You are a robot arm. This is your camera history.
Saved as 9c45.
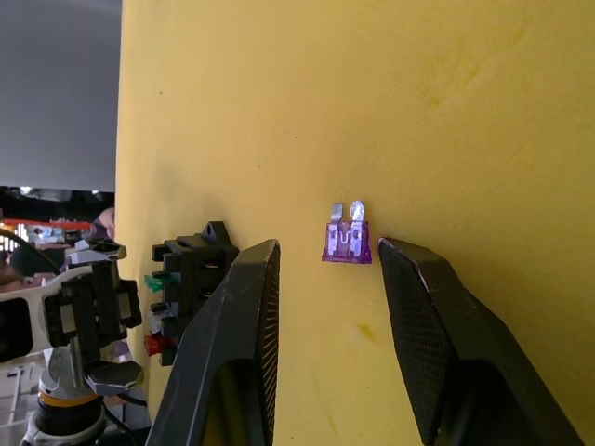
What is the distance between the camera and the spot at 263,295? 7.0 centimeters
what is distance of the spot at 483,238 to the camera 8.0 centimeters
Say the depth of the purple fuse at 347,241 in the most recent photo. 11.2 centimeters
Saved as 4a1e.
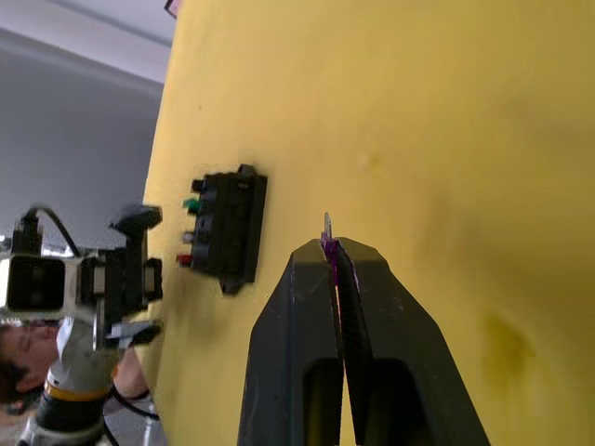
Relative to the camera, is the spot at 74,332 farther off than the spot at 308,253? yep
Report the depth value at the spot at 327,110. 17.4 centimeters
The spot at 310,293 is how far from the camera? 7.0 centimeters
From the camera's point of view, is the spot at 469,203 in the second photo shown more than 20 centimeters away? nope
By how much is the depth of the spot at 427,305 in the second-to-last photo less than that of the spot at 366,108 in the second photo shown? 8.1 centimeters
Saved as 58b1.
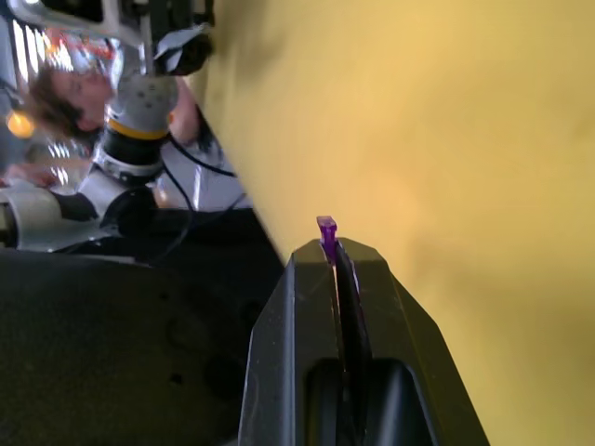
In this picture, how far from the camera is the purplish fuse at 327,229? 10.5 centimeters
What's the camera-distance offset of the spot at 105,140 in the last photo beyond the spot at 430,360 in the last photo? 30.7 centimeters
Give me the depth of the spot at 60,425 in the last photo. 17.2 centimeters
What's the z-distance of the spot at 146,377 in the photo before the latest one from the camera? 38.5 centimeters
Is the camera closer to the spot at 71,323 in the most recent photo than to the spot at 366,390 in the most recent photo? nope
